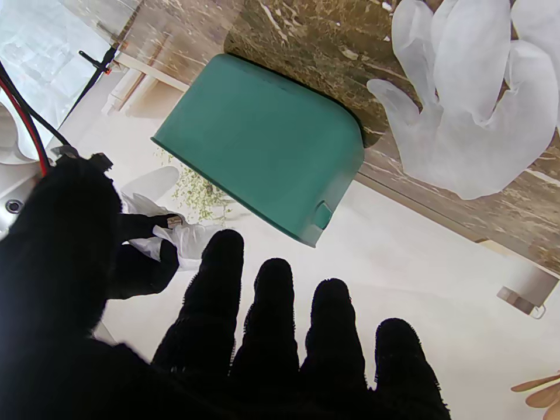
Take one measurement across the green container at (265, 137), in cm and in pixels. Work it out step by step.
Actual size: about 14.5 cm
Edges: (231, 196), (304, 87)
Apparent size = sqrt((304 - 231)^2 + (196 - 87)^2) = 131 px
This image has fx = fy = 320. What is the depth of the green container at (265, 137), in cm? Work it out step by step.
Distance = focal length * actual size / apparent size = 320 * 14.5 / 131 = 35.4 cm
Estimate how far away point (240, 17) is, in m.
0.302
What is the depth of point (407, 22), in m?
0.183
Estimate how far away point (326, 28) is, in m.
0.239
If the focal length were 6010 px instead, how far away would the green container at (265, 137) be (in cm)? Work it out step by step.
Distance = focal length * actual size / apparent size = 6010 * 14.5 / 131 = 665.2 cm
